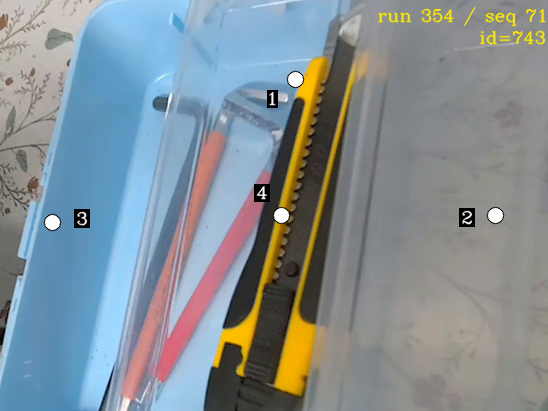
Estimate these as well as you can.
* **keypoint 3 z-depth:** 277 mm.
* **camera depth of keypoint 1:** 279 mm.
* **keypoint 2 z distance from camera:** 271 mm.
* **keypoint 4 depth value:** 206 mm.
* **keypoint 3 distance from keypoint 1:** 149 mm.
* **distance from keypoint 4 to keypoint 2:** 114 mm.
